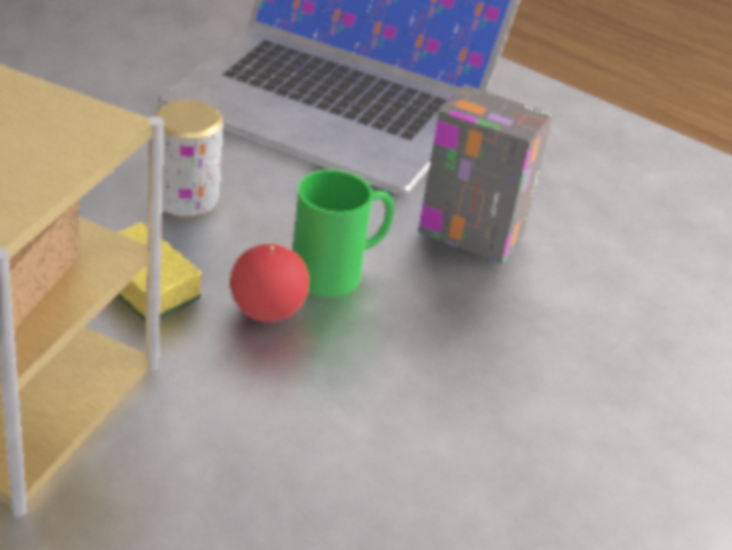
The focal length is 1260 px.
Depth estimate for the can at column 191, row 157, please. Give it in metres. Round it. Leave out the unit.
1.3
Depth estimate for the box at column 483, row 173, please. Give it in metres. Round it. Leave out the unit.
1.3
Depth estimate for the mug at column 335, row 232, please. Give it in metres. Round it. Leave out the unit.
1.2
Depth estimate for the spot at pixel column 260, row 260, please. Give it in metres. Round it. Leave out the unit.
1.2
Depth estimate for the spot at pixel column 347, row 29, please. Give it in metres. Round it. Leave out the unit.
1.6
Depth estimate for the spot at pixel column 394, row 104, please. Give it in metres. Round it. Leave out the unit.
1.6
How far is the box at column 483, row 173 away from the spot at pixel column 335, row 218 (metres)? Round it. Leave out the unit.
0.2
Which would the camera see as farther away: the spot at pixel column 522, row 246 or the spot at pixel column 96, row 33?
spot at pixel column 96, row 33
